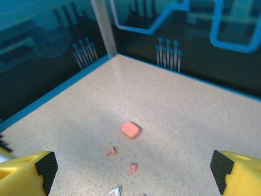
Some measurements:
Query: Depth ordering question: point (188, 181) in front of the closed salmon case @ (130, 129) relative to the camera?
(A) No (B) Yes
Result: B
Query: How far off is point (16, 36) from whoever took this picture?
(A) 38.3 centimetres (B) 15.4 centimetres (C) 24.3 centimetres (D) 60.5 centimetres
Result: D
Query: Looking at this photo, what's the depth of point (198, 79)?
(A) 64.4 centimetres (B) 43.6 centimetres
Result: A
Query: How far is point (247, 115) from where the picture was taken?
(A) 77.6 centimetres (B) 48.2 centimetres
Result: B
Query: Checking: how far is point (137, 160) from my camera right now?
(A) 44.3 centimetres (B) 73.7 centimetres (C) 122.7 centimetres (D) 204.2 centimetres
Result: A
